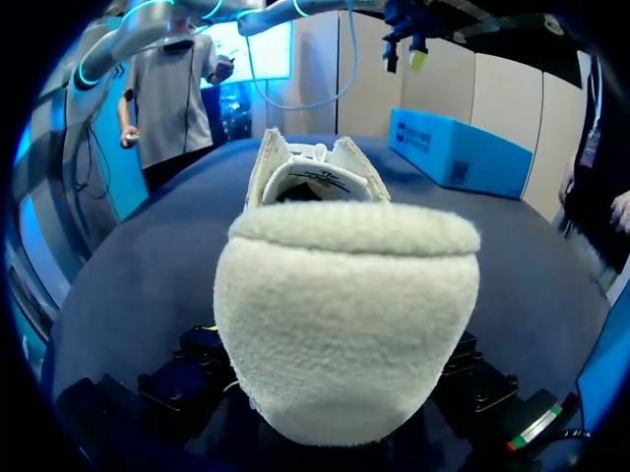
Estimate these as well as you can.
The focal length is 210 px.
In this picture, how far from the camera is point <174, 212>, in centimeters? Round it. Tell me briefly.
The camera is separated from point <174, 212> by 27 centimeters.
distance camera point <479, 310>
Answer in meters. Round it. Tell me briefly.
From where the picture was taken, point <479, 310> is about 0.14 meters away.
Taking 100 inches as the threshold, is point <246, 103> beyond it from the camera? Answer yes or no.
no
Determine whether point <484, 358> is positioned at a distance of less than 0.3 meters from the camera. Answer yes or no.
yes
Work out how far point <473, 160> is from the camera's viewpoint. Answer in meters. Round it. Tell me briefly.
From the viewpoint of this photo, point <473, 160> is 0.32 meters away.
